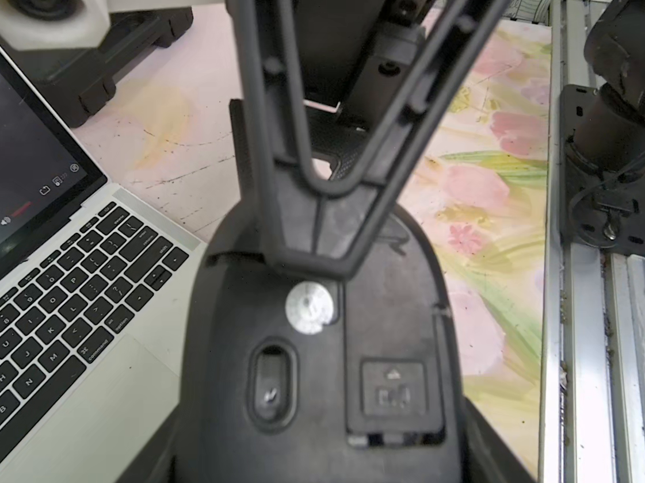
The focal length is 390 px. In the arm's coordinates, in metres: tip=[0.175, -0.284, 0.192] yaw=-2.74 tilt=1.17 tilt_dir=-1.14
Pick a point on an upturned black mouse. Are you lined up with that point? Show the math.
Upturned black mouse: pixel (313, 374)
Going straight down, the gripper lands at: (320, 420)
Offset right in the image ≈ 0.001 m
Offset up in the image ≈ 0.002 m
Image right, in the arm's axes = (cos(yaw), sin(yaw)) = (cos(-2.74), sin(-2.74)) = (-0.920, -0.391)
Image up, in the arm's axes = (-sin(yaw), cos(yaw)) = (0.391, -0.920)
Move = offset right · image right + offset up · image up = 0.001 · (-0.920, -0.391) + 0.002 · (0.391, -0.920) = (0.000, -0.002) m
Goal = tip + move = (0.175, -0.284) + (0.000, -0.002) = (0.175, -0.286) m
Length of the move = √(0.000² + (-0.002)²) = 0.002 m
Lined up (within 0.02 m)? 0.002 < 0.02, so yes
